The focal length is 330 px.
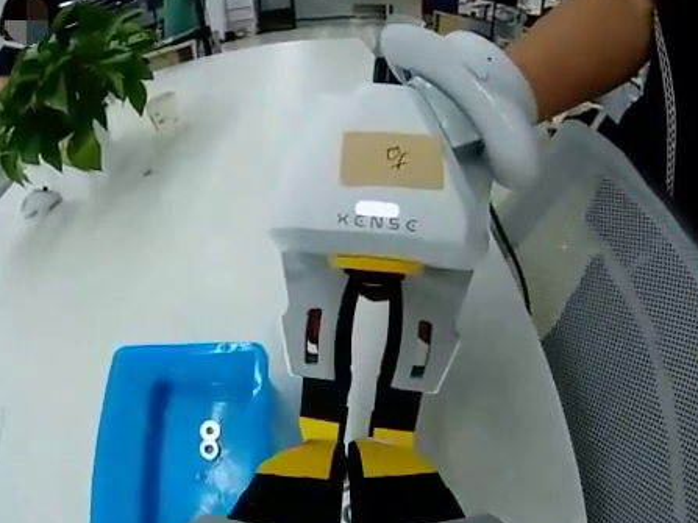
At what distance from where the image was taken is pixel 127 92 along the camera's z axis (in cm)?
37.9

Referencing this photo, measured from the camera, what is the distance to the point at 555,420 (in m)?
0.202

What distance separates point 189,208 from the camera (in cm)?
38.9

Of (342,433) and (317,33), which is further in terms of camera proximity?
(317,33)

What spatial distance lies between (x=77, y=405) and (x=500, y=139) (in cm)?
35.7

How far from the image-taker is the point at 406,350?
147mm

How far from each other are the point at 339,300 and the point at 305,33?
5573 millimetres

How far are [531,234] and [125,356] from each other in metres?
0.399

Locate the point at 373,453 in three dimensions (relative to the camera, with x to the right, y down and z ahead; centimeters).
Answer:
(0.9, 6.3, 9.6)

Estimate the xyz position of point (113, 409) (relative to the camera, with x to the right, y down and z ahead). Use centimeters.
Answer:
(-16.3, 9.7, 16.7)

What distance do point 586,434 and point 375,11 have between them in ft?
19.945

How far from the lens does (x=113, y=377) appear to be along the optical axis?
0.179 meters

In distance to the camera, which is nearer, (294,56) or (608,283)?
(608,283)

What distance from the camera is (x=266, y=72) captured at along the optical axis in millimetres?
851

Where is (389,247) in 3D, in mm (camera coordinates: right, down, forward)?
(10, -4, 81)

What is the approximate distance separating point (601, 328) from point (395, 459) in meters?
0.265

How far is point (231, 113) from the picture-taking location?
0.615 meters

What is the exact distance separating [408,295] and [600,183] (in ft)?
0.839

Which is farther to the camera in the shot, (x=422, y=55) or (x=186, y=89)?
(x=186, y=89)

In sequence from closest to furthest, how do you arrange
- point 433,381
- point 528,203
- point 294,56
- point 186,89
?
point 433,381 < point 528,203 < point 186,89 < point 294,56

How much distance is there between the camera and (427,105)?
0.082 m

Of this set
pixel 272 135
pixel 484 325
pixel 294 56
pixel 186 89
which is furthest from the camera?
pixel 294 56

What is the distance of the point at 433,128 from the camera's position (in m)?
0.080
